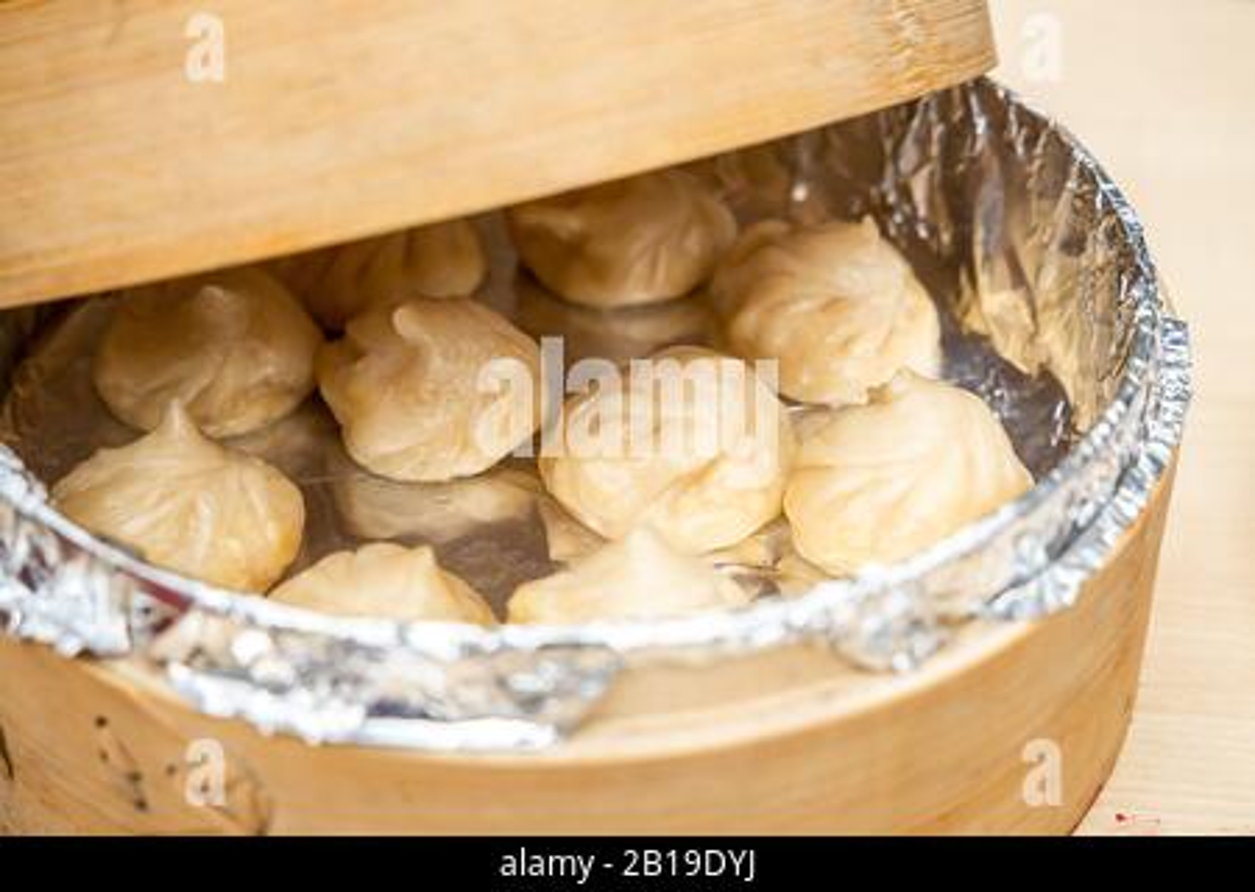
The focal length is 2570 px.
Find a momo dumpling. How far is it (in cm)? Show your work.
Location: (191, 505)
Endpoints: (71, 472), (299, 539)
Apparent size = √((299 - 71)² + (539 - 472)²) = 238 px
Physical size ≈ 5.2 cm
Distance from the camera = focal length · physical size / apparent size = 2570 · 5.2 / 238 = 56.2 cm
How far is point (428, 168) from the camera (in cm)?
49.3
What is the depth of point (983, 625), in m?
0.480
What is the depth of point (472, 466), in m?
0.597
